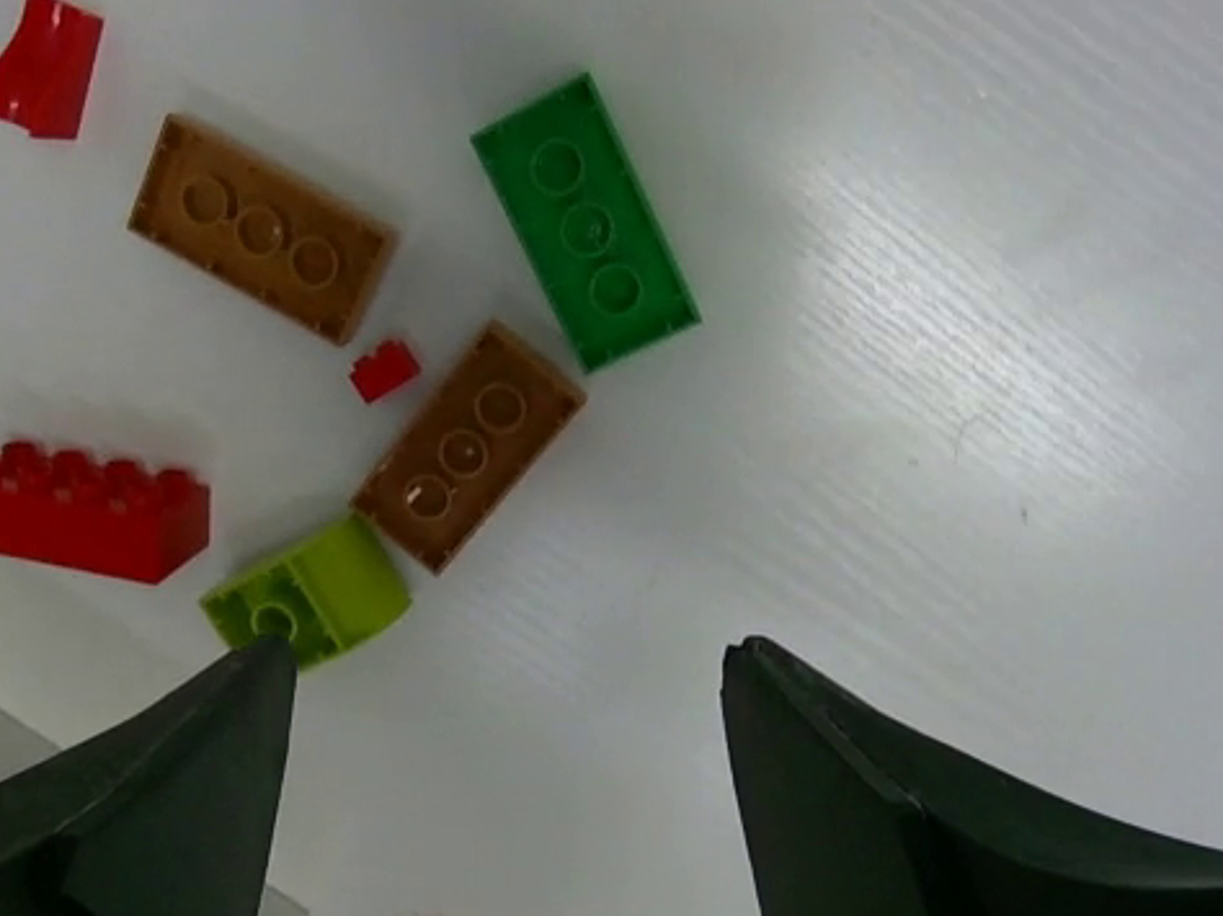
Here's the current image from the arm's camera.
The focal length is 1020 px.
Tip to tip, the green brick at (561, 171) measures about 62 mm.
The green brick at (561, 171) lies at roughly 242 mm from the camera.
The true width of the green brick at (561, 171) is 32 mm.
